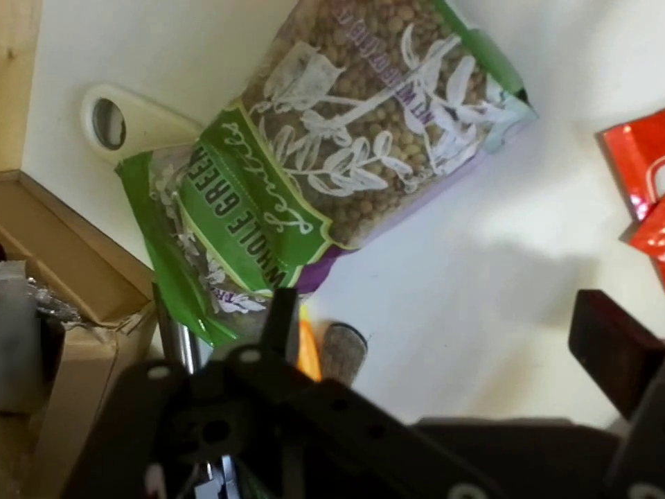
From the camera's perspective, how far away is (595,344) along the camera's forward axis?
14.5cm

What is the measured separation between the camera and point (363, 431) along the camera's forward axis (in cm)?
8.5

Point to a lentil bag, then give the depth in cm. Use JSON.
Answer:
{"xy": [370, 111], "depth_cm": 18.9}

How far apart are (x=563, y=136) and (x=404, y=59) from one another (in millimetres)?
76

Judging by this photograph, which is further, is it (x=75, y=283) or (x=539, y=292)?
(x=75, y=283)

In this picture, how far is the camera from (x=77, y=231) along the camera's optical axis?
0.351m

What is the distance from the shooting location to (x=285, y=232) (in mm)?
222

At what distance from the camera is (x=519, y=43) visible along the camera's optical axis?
0.202 meters

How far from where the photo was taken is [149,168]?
0.265 m

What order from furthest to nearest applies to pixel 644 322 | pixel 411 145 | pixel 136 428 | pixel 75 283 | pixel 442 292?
pixel 75 283
pixel 442 292
pixel 644 322
pixel 411 145
pixel 136 428

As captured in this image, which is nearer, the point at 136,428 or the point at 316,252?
the point at 136,428

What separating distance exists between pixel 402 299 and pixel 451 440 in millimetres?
173

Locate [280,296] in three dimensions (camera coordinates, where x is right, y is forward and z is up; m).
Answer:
(-0.015, 0.148, -0.014)

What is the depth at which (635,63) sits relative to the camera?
0.187 m

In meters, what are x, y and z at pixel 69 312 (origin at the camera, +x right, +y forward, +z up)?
(-0.163, 0.317, -0.039)

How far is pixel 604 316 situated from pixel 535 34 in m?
0.118

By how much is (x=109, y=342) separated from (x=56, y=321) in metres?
0.042

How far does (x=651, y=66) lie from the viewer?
0.185m

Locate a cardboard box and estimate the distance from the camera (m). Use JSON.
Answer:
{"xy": [98, 299], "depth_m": 0.323}
